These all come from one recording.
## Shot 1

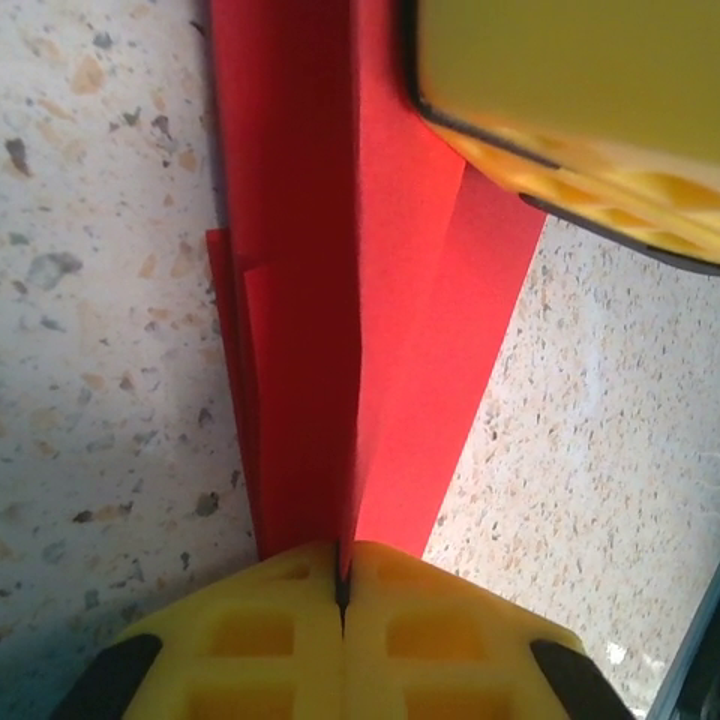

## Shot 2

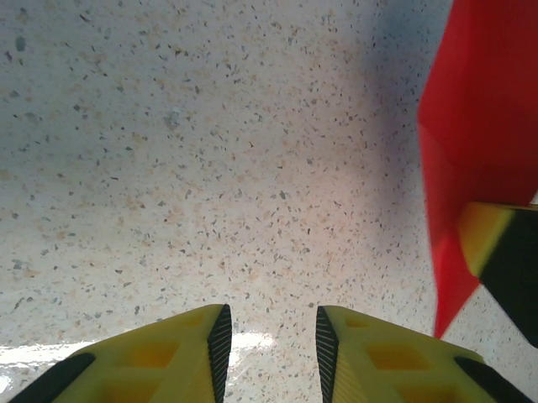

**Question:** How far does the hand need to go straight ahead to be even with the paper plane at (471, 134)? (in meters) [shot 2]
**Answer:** 0.090 m.

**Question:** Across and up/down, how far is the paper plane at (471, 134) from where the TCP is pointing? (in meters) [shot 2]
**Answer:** 0.096 m to the right, 0.030 m up.

